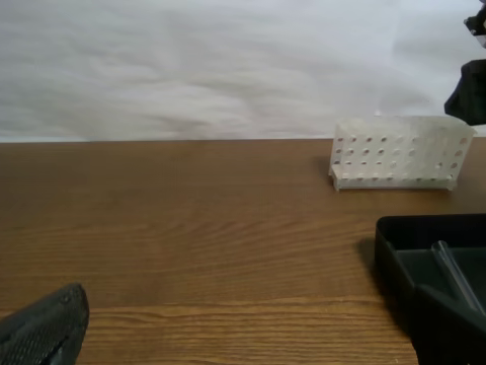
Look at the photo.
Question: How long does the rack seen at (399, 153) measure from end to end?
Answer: About 191 millimetres.

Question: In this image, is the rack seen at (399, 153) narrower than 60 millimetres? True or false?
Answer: False.

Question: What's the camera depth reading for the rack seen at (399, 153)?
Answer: About 458 millimetres.

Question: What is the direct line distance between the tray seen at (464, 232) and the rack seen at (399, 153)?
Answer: About 140 millimetres.

